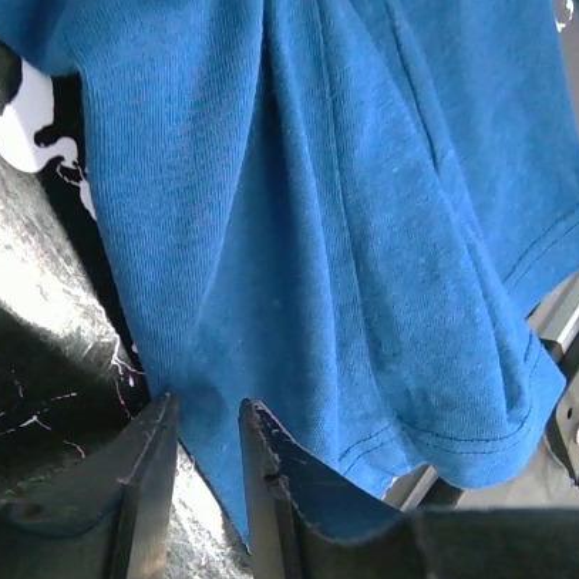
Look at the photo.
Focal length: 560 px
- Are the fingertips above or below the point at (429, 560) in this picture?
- The fingertips appear above the point at (429, 560) in the picture.
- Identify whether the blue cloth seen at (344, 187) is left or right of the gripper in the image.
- Relative to the gripper, the blue cloth seen at (344, 187) is on the right.
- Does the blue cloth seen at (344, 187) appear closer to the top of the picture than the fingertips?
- Yes.
